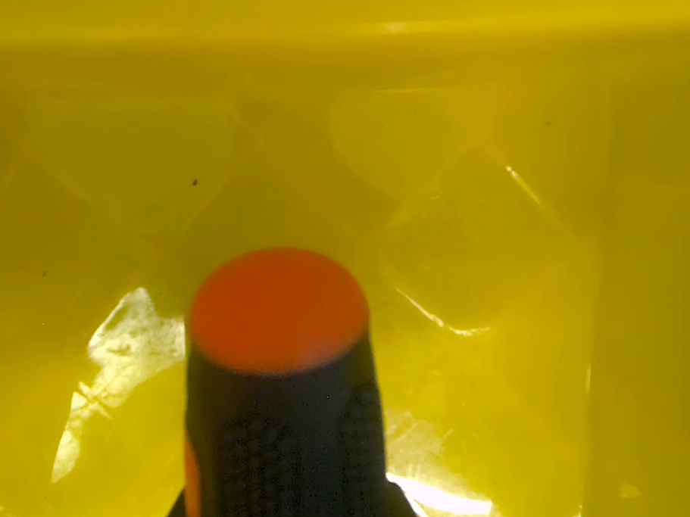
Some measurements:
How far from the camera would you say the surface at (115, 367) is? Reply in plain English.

Roughly 11.5 cm from the viewpoint.

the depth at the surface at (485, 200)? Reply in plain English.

I'd say 11.5 cm.

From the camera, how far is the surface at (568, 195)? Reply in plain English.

Roughly 11.6 cm from the viewpoint.

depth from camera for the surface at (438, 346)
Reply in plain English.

Close to 12.2 cm.

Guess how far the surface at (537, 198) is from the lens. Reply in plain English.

I'd say 11.6 cm.

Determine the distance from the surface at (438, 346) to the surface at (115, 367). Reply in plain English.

Roughly 7.5 cm.

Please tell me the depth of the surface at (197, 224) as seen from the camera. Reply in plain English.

The camera is 10.9 cm from the surface at (197, 224).

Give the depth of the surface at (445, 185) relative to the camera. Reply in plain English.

11.3 cm, roughly.

